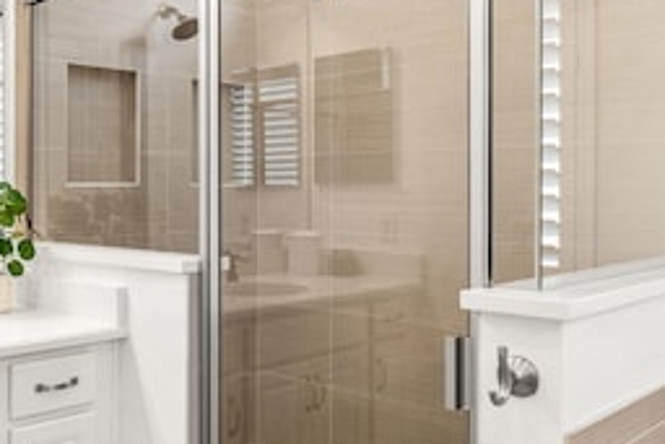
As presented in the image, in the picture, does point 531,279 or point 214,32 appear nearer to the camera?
point 531,279

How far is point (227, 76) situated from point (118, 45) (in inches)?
17.5

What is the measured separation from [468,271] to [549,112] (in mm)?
316

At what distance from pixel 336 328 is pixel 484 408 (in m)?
0.56

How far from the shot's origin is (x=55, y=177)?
236cm

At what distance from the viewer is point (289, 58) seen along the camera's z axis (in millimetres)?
1899

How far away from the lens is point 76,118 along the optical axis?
2.29m

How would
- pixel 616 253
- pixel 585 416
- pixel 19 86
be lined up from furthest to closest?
pixel 19 86 → pixel 616 253 → pixel 585 416

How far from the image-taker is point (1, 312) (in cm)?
215

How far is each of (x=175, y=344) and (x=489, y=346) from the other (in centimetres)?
82

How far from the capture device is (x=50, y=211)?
7.75ft

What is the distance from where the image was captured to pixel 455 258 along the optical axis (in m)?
1.75

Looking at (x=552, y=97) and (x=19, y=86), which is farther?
(x=19, y=86)

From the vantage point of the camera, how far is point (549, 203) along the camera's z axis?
1.54 meters

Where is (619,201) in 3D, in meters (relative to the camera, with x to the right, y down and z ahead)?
(0.56, -0.05, 1.82)

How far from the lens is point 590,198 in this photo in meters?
1.69

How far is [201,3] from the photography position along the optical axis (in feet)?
6.49

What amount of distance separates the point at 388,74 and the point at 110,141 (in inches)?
32.8

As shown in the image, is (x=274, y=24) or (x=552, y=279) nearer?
(x=552, y=279)

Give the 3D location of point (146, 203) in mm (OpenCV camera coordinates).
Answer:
(-514, -51, 2128)

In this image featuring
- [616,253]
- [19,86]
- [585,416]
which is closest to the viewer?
[585,416]

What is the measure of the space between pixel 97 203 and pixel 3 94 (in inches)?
19.3

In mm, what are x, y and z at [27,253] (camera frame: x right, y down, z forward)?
(-873, 90, 2141)
